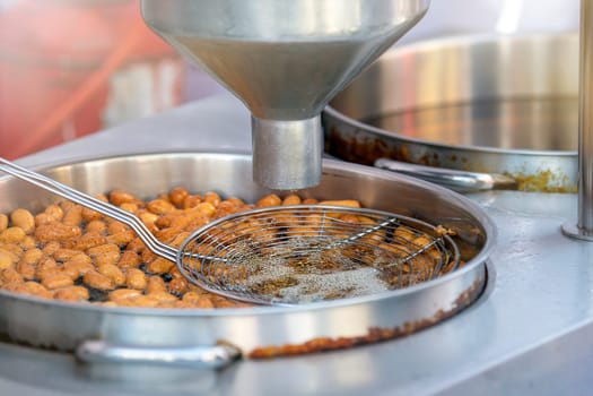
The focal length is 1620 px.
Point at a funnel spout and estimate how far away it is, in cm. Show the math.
Pixel: (287, 153)
Opposite edges: (252, 129), (320, 175)
Size in the image = √((320 − 252)² + (175 − 129)²) = 82 px
Actual size ≈ 7.0 cm
Distance from the camera = focal length × actual size ÷ size in the image = 1620 × 7.0 ÷ 82 = 138.3 cm
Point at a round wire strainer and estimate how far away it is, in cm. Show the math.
Pixel: (313, 255)
Opposite edges: (177, 257), (458, 250)
Size in the image = √((458 − 177)² + (257 − 250)²) = 281 px
Actual size ≈ 26.9 cm
Distance from the camera = focal length × actual size ÷ size in the image = 1620 × 26.9 ÷ 281 = 155.1 cm
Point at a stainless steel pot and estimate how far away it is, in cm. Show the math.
Pixel: (468, 109)
Opposite edges: (325, 111), (576, 109)
Size in the image = √((576 − 325)² + (111 − 109)²) = 251 px
Actual size ≈ 33.1 cm
Distance from the camera = focal length × actual size ÷ size in the image = 1620 × 33.1 ÷ 251 = 213.6 cm
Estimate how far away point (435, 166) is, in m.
1.727
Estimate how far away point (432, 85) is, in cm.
219.2
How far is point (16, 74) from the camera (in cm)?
295.4
